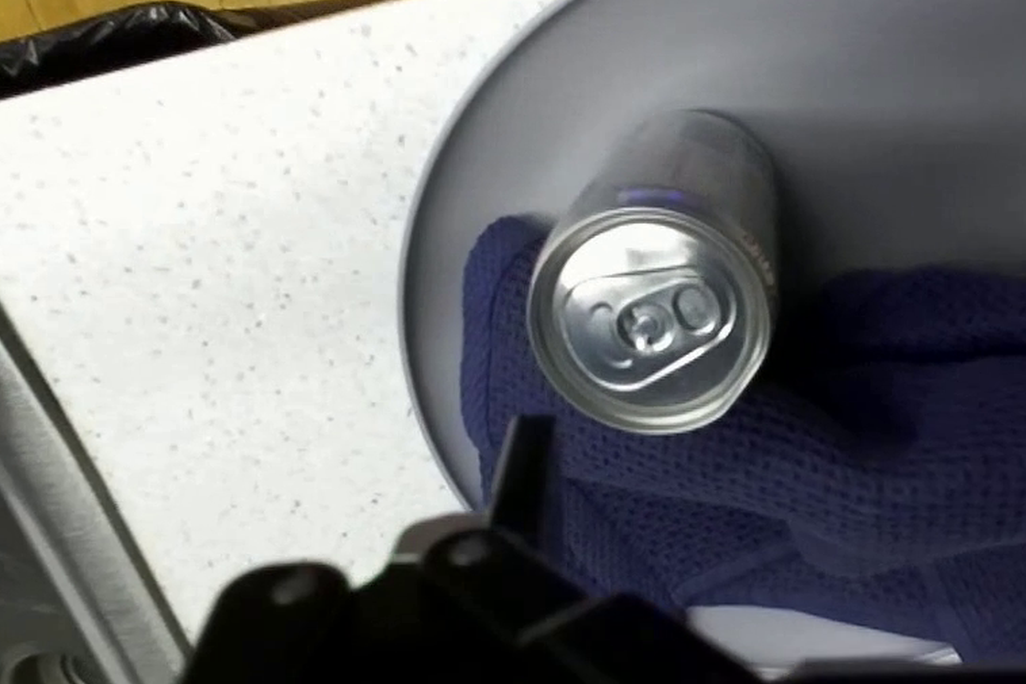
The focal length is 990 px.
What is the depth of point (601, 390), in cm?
22.6
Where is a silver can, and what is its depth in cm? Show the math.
Position in the image: (653, 289)
Edges: (535, 272), (776, 272)
Span in pixels = 776 - 535 = 241 px
Real span ≈ 5.3 cm
Depth = focal length * real span / span in pixels = 990 * 5.3 / 241 = 21.8 cm
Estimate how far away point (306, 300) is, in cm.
34.6
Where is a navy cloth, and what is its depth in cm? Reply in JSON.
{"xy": [869, 505], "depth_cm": 24.3}
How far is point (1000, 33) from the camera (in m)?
0.279
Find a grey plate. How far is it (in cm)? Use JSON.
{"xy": [972, 122], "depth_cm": 29.4}
